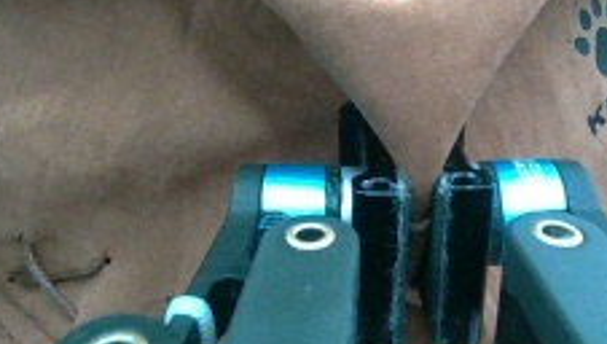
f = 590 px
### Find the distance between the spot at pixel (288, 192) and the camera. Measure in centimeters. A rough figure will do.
Somewhere near 9 cm.

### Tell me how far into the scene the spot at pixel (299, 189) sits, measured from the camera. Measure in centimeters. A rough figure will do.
The spot at pixel (299, 189) sits about 9 cm away.

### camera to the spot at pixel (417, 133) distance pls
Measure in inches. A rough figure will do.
4 in, roughly.

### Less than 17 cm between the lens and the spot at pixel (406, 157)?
yes

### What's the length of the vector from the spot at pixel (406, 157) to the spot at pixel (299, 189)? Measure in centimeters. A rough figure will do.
Best guess: 2 cm.

